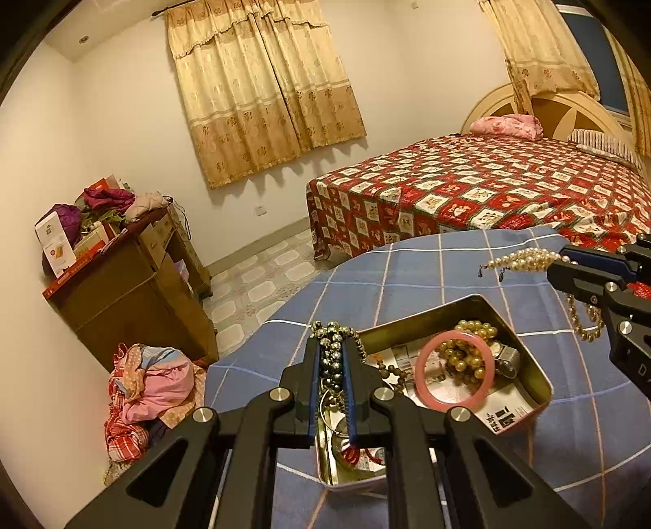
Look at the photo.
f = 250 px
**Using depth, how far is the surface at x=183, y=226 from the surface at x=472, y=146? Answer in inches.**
86.9

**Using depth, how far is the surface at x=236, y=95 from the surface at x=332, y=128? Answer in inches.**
35.9

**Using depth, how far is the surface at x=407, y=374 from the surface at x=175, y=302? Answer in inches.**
41.4

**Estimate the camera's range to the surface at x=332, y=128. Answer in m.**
1.968

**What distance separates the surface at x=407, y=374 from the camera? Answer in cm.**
24.2

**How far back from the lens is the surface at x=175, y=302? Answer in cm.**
96.4

